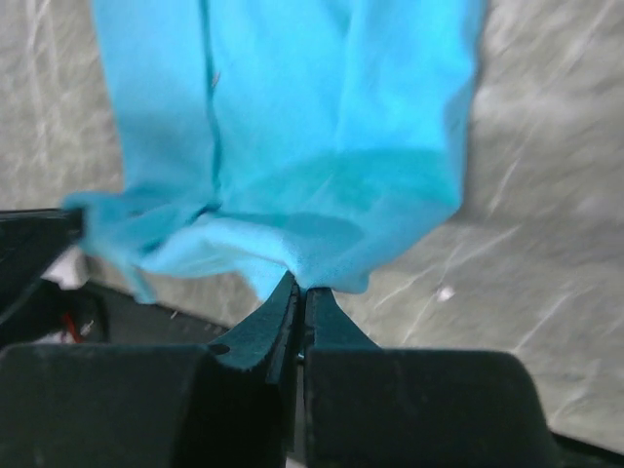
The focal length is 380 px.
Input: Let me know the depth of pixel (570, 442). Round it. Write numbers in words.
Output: twenty-one centimetres
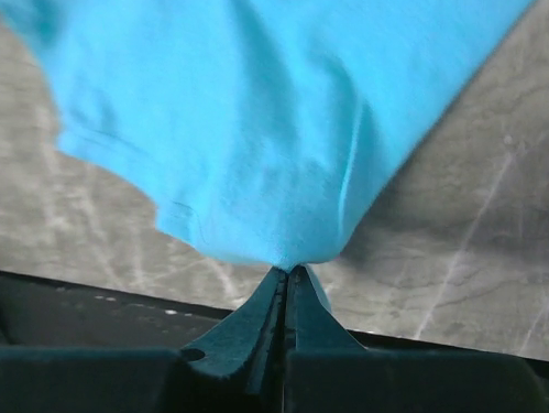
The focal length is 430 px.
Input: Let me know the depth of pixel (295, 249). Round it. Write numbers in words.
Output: sixteen centimetres
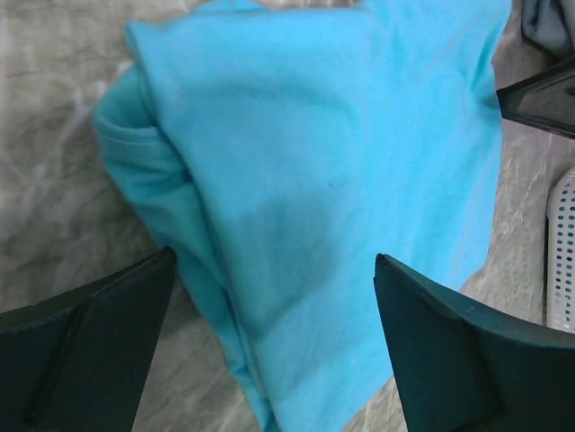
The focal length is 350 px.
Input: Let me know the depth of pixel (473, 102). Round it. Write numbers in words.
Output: twenty-six centimetres
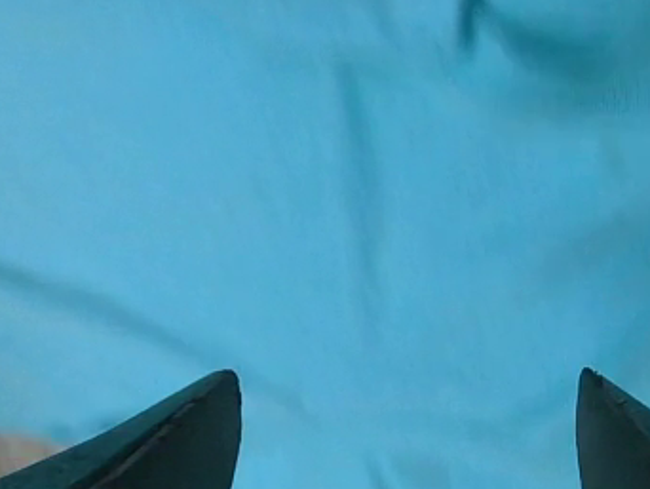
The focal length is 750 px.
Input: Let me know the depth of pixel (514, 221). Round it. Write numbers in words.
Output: twenty-two centimetres
